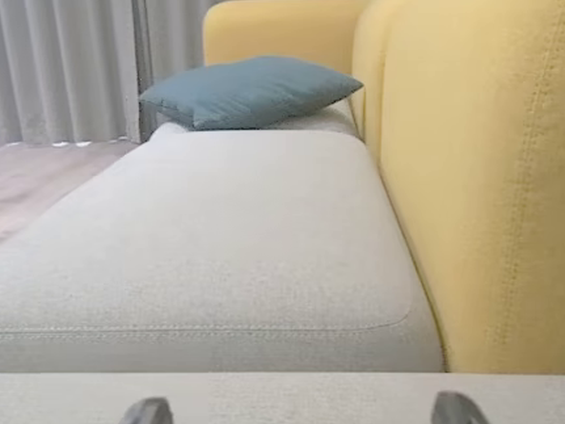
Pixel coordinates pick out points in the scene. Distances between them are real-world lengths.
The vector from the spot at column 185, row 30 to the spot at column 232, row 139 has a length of 2.46 meters.
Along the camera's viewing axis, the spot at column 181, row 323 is 0.62 meters out.
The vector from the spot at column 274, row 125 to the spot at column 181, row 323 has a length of 1.23 meters.
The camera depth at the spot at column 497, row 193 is 0.55 meters.
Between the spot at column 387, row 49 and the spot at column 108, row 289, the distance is 1.08 meters.
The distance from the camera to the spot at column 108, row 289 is 0.67 meters.
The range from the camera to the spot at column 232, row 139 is 1.46 meters.
